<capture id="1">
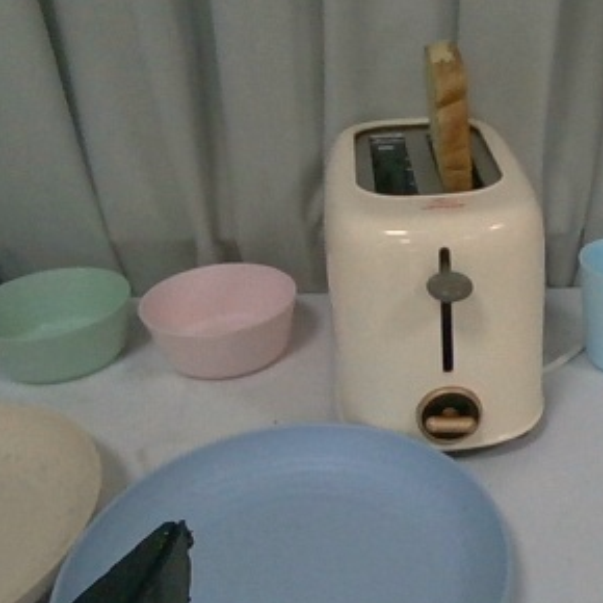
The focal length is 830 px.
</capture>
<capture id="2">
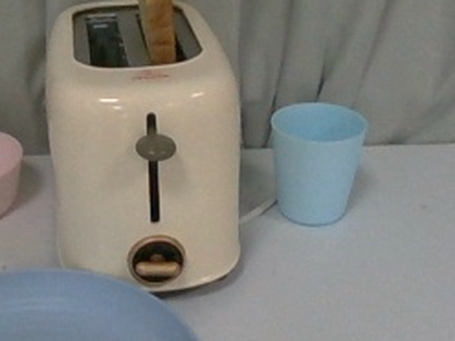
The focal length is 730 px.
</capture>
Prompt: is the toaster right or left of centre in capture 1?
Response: right

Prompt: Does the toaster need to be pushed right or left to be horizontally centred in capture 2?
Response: right

